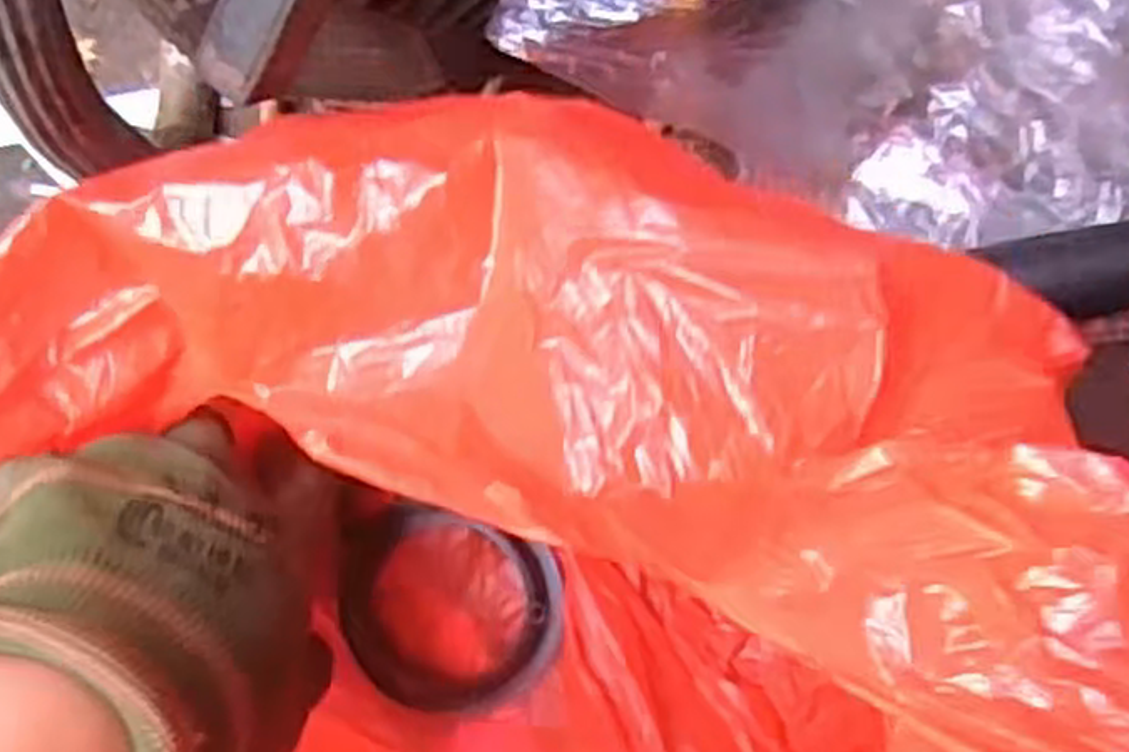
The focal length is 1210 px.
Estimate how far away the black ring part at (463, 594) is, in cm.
42.4
